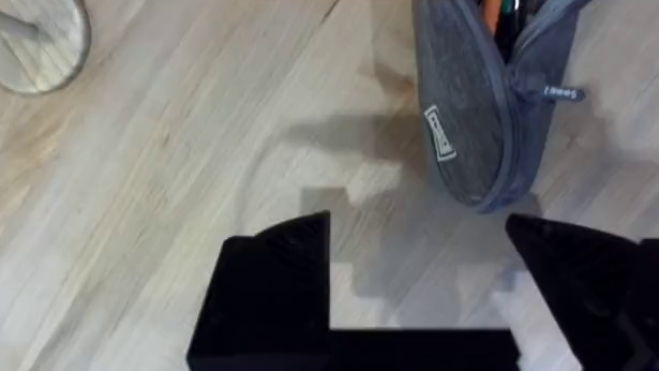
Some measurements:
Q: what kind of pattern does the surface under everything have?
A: it has a streaky wood grain running diagonally.
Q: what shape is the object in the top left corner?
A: round, like a disc
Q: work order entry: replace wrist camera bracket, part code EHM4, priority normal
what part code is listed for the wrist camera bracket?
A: the part code listed is EHM4.
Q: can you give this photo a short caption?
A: gripper reaching toward an open pencil case
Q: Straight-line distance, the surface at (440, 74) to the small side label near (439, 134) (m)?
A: About 0.043 meters.
